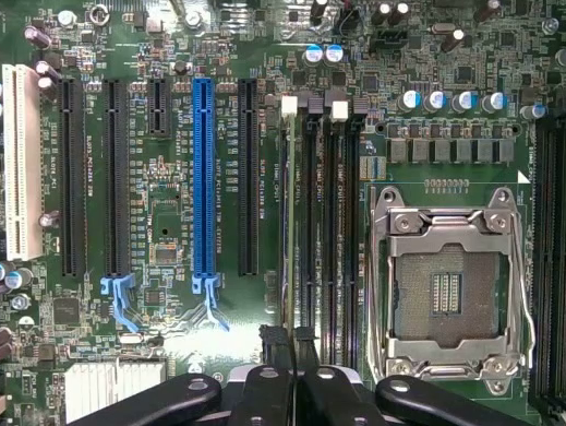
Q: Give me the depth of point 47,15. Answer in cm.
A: 19.3 centimetres
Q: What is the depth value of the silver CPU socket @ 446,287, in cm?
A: 20.9 centimetres
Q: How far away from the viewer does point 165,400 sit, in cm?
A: 9.2 centimetres
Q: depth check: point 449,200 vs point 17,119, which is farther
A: Point 449,200
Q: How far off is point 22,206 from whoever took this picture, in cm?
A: 18.4 centimetres
